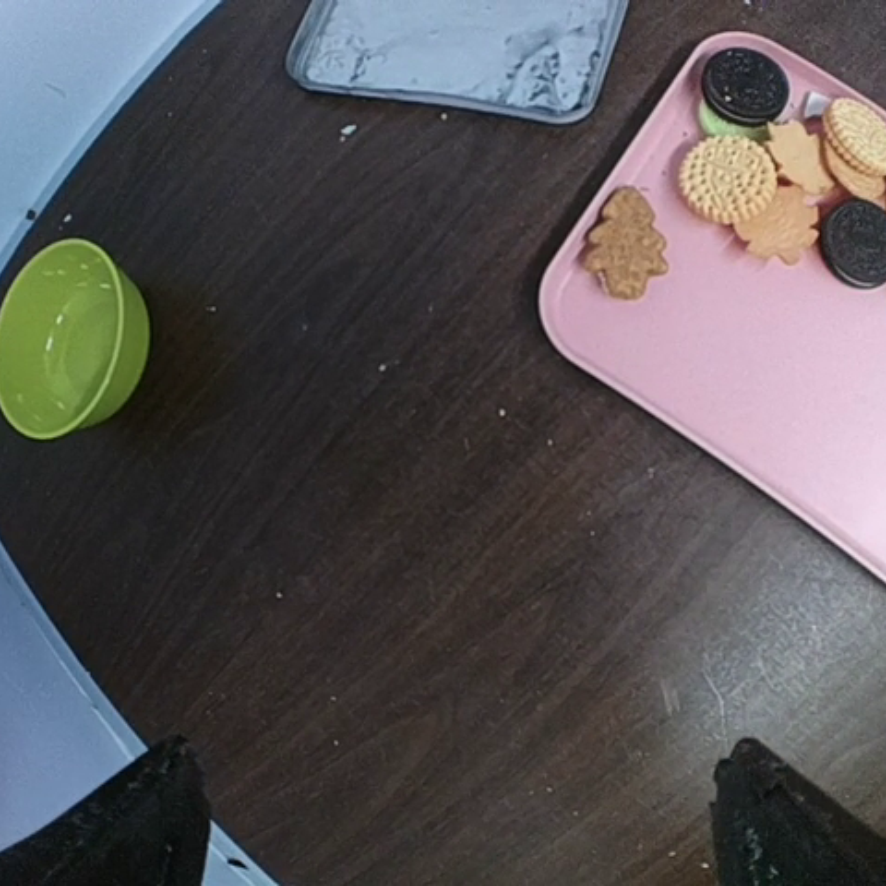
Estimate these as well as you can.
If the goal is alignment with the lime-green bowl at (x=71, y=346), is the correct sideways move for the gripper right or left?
Left
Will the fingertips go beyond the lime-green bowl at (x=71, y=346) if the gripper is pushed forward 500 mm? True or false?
True
